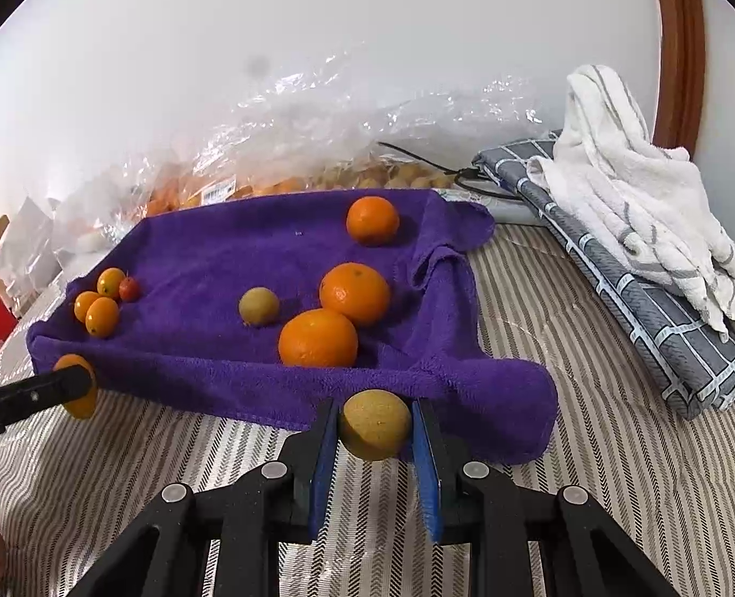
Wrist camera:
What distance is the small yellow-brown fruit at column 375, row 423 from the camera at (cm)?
10.4 centimeters
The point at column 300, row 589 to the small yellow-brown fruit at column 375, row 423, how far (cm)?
7.9 centimeters
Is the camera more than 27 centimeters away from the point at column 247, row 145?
yes
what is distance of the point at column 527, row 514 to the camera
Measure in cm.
6.0 centimeters
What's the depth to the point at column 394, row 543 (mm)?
105 millimeters
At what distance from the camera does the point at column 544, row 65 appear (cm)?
30.6 centimeters
